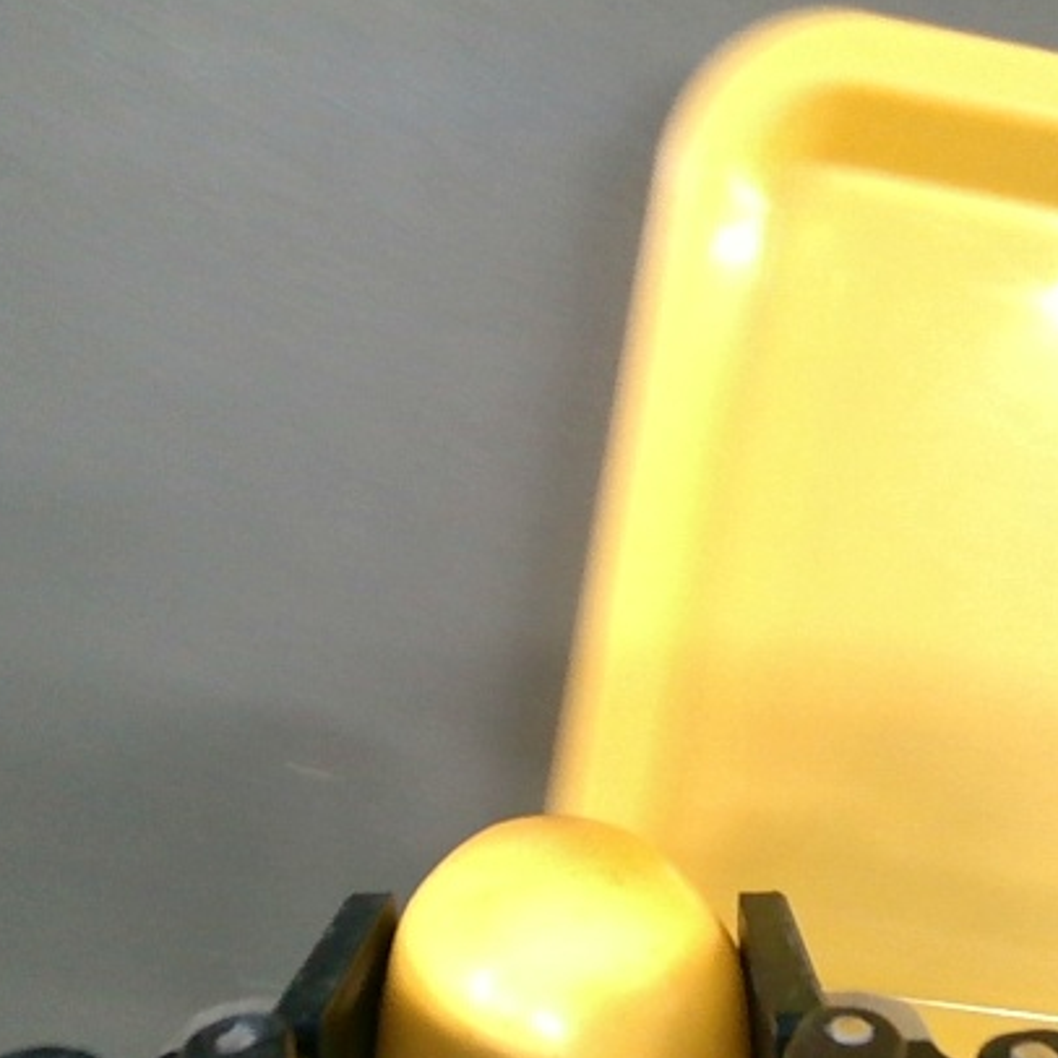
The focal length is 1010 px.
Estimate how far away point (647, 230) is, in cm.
25.0
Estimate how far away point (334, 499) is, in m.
0.261
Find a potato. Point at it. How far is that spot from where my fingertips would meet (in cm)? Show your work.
Where the fingertips would meet: at (570, 987), depth ≈ 16.4 cm
Potato: at (553, 999), depth ≈ 12.8 cm
Forward = object depth − fingertip depth = 12.8 − 16.4 = -3.6 cm
Right of the fingertips ≈ 0.0 cm
Down from the fingertips ≈ -1.2 cm
Distance = √(forward² + right² + down²) = √((-3.6)² + 0.0² + (-1.2)²) = 3.8 cm
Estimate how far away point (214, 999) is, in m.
0.290
